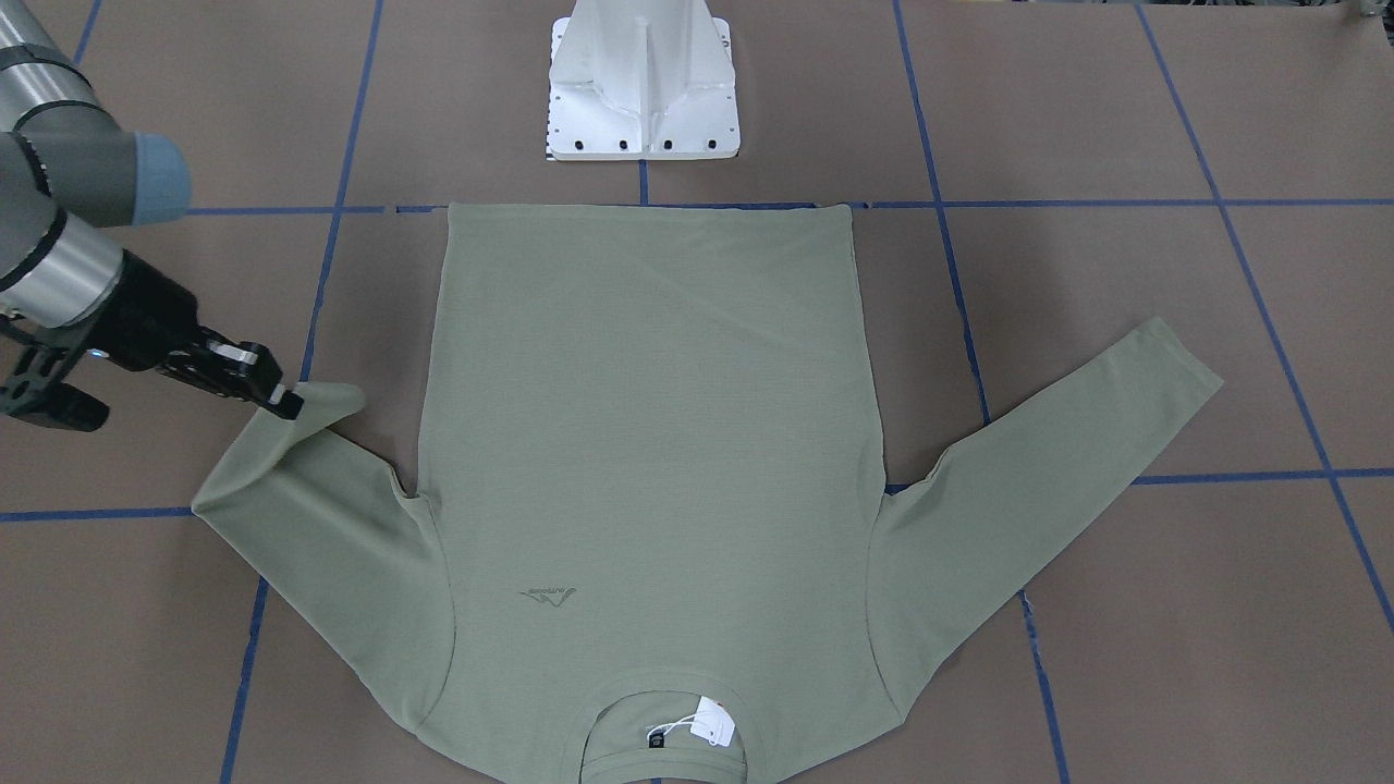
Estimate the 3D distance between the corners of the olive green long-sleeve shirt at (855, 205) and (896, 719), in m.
0.629
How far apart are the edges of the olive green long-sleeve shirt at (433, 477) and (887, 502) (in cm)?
50.1
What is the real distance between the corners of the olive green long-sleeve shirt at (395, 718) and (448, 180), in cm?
66.3
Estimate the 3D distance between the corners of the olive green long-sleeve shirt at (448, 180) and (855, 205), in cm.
54.4
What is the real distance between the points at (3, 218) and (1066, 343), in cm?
101.4
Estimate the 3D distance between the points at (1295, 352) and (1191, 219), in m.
0.217
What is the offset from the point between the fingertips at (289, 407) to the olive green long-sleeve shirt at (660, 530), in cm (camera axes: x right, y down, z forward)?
33.4, 13.4, 12.1
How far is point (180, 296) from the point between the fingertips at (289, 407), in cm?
14.5
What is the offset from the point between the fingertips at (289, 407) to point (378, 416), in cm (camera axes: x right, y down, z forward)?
1.0, 1.2, 16.9
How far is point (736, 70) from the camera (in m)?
1.075
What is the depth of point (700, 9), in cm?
95.4
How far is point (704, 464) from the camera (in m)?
0.848
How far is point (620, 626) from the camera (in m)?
0.773
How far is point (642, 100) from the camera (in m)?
0.991
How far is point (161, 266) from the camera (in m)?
0.927
